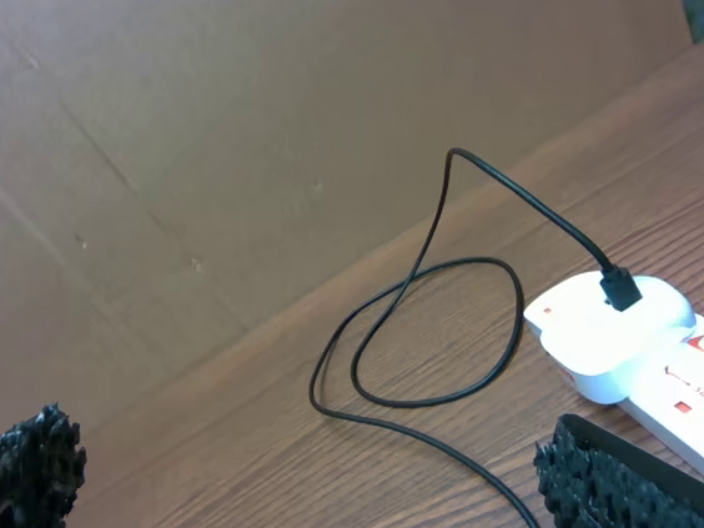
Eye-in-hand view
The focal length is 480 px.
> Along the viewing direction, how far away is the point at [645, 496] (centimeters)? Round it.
7 centimeters
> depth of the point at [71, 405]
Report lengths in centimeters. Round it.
66 centimeters
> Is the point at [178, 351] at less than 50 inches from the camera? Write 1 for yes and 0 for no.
1
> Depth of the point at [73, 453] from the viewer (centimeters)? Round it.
9 centimeters
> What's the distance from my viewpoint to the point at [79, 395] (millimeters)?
659 millimeters
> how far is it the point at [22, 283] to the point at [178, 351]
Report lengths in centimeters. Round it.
22 centimeters
